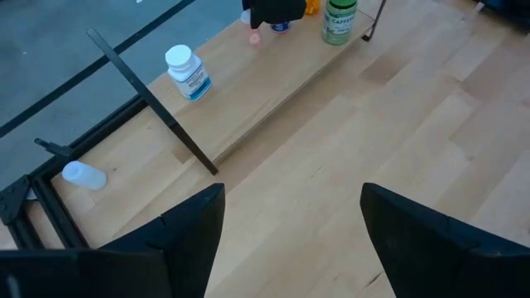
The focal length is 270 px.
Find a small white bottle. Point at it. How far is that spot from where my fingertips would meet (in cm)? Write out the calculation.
Where the fingertips would meet: pixel (292, 198), depth ~ 11.0 cm
Small white bottle: pixel (84, 175), depth ~ 41.5 cm
Ahead = object depth - fingertip depth = 41.5 - 11.0 = 30.5 cm
Right of the fingertips ~ -29.6 cm
Down from the fingertips ~ 1.9 cm
Straight-line distance = sqrt(ahead**2 + right**2 + down**2) = sqrt(30.5**2 + (-29.6)**2 + 1.9**2) = 42.5 cm
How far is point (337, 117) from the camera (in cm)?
47.5
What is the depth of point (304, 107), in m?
0.488
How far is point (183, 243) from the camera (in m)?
0.069
